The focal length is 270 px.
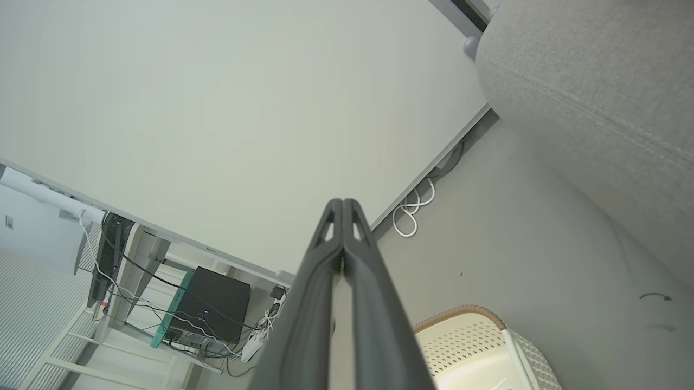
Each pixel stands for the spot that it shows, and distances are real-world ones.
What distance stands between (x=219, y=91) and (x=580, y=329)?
0.843m

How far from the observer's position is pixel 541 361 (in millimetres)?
354

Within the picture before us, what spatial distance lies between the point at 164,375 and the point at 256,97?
2.680 meters

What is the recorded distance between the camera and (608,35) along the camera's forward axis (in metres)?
0.189

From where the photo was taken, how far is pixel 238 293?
6.711 feet

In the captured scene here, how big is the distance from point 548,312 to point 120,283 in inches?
50.67

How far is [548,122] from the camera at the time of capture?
25.2cm

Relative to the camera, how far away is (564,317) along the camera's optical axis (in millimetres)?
411

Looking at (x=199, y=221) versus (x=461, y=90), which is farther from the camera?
(x=199, y=221)

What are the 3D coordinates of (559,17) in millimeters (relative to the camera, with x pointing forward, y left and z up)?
(241, -205, 168)

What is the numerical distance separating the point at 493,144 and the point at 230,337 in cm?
188.1

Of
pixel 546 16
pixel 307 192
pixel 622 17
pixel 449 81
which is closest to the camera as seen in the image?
pixel 622 17

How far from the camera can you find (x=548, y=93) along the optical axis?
24.2 centimetres

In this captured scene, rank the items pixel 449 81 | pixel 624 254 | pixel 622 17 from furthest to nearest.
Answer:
pixel 449 81
pixel 624 254
pixel 622 17

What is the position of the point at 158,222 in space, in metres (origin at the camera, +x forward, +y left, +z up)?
(0.841, 0.602, -0.096)

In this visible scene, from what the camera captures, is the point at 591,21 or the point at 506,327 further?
the point at 506,327

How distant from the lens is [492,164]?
68.8 centimetres

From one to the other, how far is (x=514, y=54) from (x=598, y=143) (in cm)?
15.3

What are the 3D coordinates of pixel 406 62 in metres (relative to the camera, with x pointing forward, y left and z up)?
(0.627, -0.146, 0.312)

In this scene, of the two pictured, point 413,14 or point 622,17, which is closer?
point 622,17

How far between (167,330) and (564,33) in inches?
81.84

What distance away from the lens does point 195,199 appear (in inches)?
31.64

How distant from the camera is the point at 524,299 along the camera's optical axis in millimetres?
477
